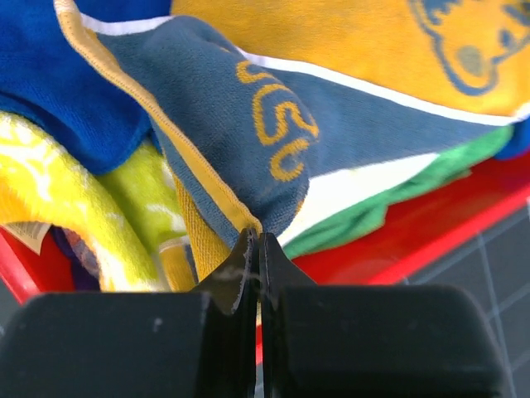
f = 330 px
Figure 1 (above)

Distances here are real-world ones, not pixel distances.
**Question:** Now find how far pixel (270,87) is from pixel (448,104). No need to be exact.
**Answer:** Roughly 145 millimetres

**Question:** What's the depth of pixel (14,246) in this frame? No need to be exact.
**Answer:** Roughly 161 millimetres

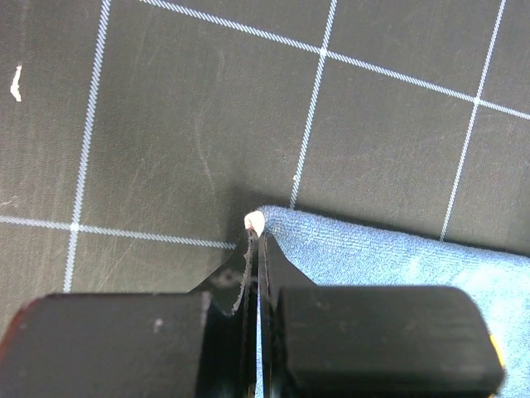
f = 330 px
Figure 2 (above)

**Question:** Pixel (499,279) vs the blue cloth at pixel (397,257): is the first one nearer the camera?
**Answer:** Nope

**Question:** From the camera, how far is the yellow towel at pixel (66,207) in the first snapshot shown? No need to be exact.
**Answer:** Roughly 160 millimetres

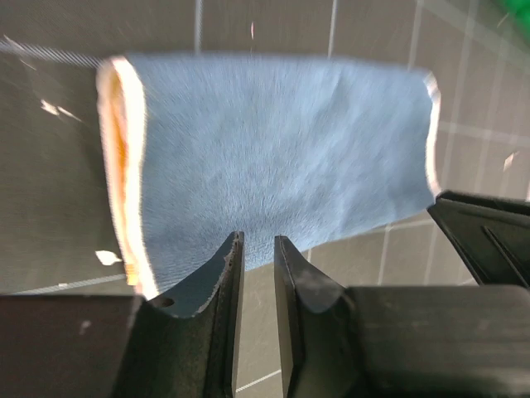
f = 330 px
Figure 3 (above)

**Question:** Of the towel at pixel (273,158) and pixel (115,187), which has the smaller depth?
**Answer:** Pixel (115,187)

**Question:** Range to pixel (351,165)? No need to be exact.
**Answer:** Roughly 251 millimetres

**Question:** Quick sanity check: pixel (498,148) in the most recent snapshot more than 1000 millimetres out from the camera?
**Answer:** Nope

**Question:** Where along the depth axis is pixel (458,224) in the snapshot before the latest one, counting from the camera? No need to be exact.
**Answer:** Roughly 207 millimetres

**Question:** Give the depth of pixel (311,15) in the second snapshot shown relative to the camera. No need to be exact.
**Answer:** Roughly 164 millimetres

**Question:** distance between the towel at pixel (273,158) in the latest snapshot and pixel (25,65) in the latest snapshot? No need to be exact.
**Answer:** Roughly 131 millimetres

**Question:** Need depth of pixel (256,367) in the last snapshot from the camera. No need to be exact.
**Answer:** Roughly 252 millimetres

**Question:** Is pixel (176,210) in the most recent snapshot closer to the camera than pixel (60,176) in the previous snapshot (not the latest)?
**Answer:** Nope

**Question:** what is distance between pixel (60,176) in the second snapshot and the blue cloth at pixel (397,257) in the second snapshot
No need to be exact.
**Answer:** Roughly 179 millimetres

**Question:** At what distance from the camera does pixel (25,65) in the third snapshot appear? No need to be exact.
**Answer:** Roughly 136 millimetres

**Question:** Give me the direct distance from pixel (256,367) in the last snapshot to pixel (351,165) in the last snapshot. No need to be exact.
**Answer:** Roughly 173 millimetres

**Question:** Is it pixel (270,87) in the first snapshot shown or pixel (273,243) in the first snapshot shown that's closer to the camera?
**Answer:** Pixel (273,243) in the first snapshot shown

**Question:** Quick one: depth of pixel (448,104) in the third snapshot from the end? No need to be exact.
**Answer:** Roughly 228 millimetres

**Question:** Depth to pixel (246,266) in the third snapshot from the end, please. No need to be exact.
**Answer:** Roughly 100 millimetres

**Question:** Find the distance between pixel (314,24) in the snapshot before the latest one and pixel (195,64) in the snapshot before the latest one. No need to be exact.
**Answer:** Roughly 65 millimetres

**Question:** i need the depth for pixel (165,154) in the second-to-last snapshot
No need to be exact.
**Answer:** Roughly 157 millimetres

